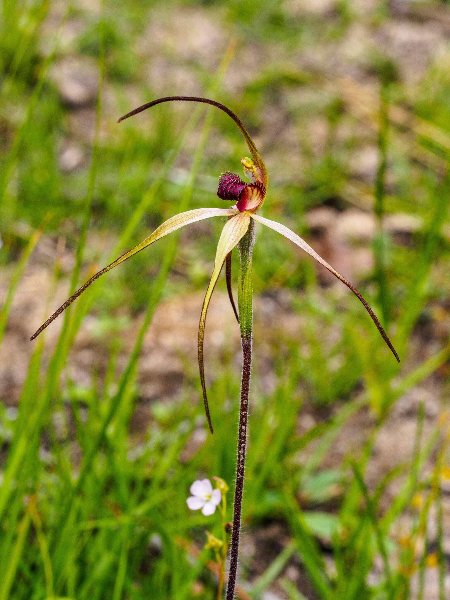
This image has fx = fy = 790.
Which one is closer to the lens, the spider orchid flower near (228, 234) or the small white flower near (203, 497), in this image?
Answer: spider orchid flower
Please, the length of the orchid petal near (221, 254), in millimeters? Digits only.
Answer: 45
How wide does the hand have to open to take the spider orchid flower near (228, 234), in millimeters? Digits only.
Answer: 77
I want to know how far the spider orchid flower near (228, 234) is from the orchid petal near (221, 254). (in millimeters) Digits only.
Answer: 6
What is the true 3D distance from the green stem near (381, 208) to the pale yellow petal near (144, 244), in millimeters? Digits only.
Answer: 196
